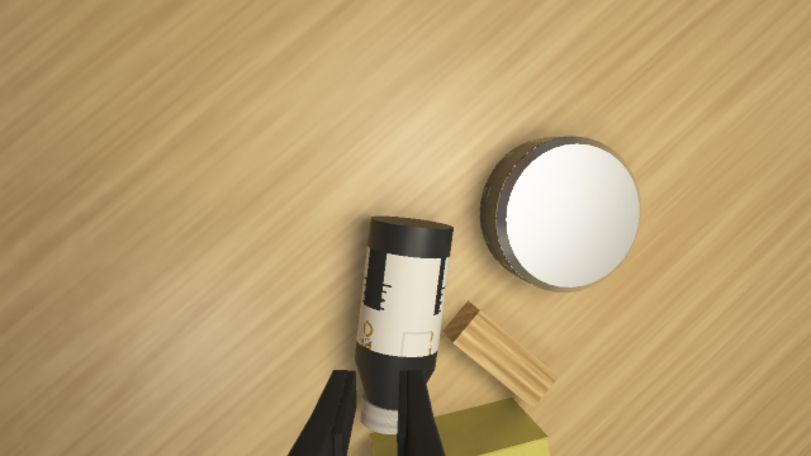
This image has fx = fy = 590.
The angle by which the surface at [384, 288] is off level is 40 degrees.
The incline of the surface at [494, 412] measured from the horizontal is 90 degrees.
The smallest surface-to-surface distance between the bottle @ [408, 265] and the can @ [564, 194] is 22 millimetres.
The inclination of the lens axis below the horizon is 76 degrees.
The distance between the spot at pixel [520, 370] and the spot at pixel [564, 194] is 103 millimetres.
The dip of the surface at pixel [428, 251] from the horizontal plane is 14 degrees.
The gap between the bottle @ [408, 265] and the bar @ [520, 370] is 9 millimetres.
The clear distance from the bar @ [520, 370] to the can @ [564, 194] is 28 millimetres.
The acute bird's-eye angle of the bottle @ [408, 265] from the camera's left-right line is 83 degrees.
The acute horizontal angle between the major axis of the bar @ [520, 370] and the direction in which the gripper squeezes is 42 degrees.
